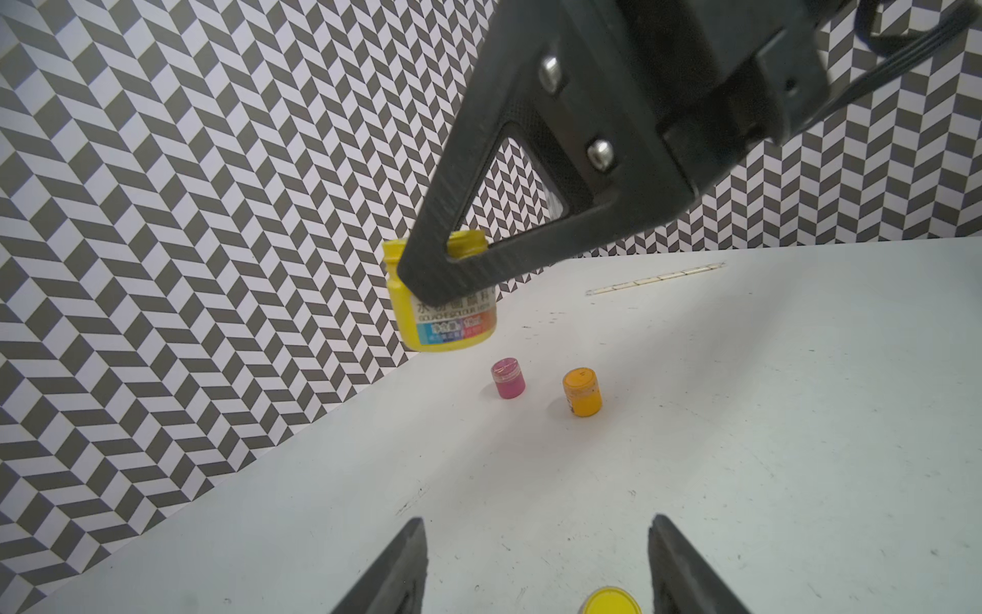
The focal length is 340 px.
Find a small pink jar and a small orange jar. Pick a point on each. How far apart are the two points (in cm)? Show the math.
Small pink jar: at (507, 377), depth ≈ 39.4 cm
Small orange jar: at (584, 392), depth ≈ 32.4 cm
Offset in the image plane ≈ 7.5 cm
Depth offset = 39.4 - 32.4 = 7.0 cm
Total distance = √(offset in the image plane² + depth offset²) = √(7.5² + 7.0²) = 10.3 cm
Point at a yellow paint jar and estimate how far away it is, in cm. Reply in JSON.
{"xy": [441, 318], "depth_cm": 10.7}
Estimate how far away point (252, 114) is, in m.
0.440
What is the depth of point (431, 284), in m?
0.102
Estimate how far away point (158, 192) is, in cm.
39.0
